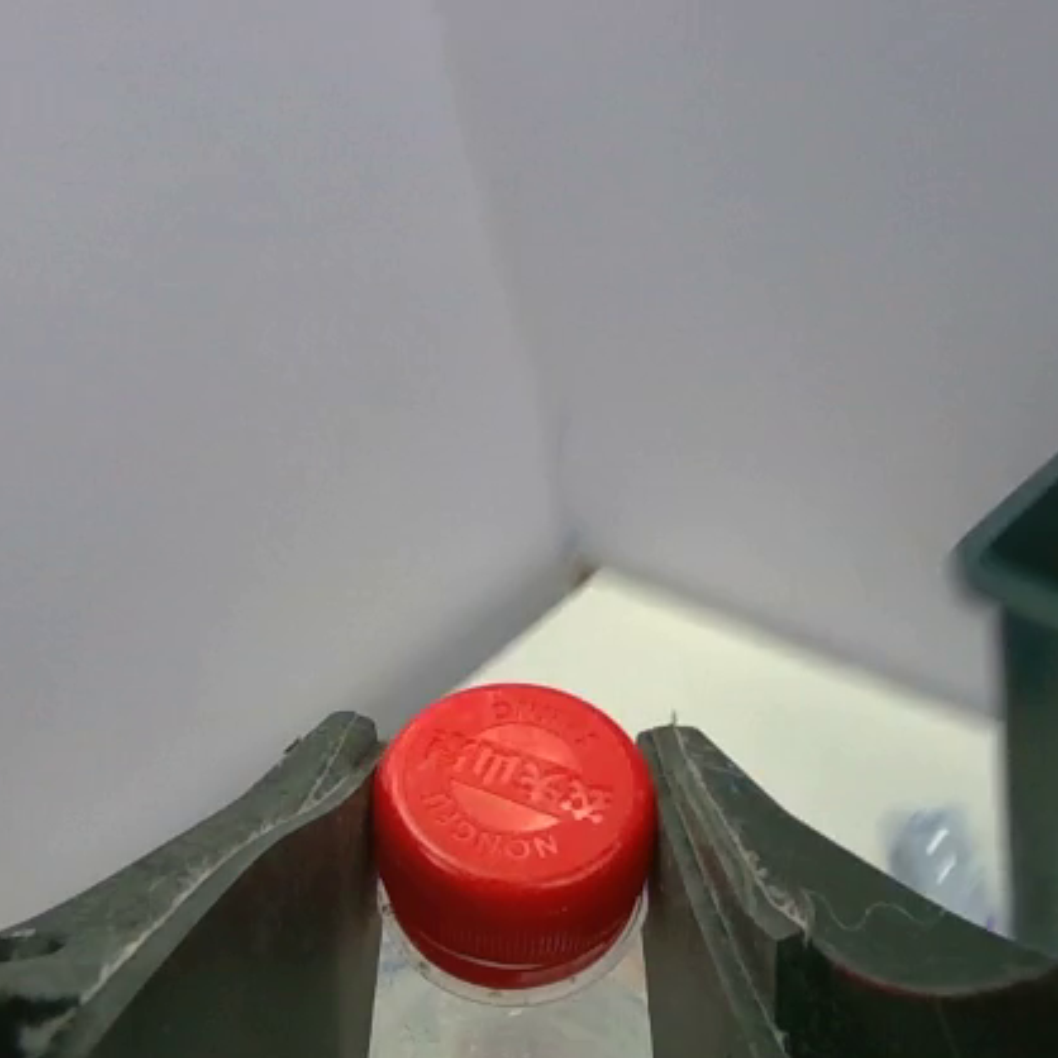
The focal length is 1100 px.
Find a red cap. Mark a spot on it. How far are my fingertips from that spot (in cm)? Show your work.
Where the fingertips would meet: pixel (511, 741), depth ≈ 14.9 cm
Red cap: pixel (515, 785), depth ≈ 11.9 cm
Ahead = object depth − fingertip depth = 11.9 − 14.9 = -3.0 cm
Right of the fingertips ≈ 0.1 cm
Down from the fingertips ≈ 0.1 cm
Distance = √(ahead² + right² + down²) = √((-3.0)² + 0.1² + 0.1²) = 3.0 cm
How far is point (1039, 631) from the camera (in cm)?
41.4
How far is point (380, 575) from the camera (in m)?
0.932
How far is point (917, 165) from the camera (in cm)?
62.3
